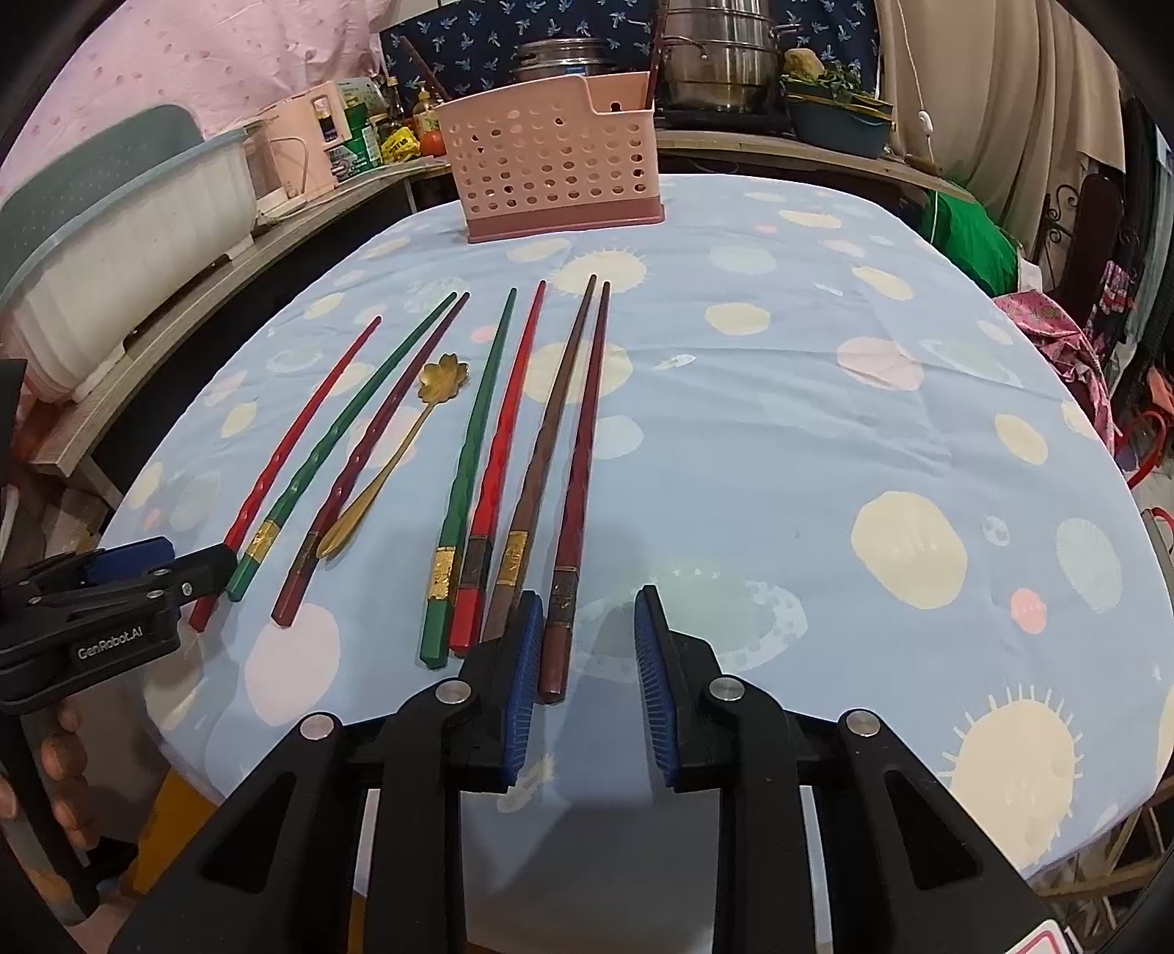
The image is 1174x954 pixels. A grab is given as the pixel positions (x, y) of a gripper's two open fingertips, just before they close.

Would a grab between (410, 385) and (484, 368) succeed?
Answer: Yes

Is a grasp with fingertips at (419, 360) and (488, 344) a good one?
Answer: No

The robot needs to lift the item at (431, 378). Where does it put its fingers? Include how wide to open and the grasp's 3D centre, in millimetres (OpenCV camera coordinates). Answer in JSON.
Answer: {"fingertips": [[397, 377], [501, 377]], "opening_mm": 64, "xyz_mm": [-73, -58, 215]}

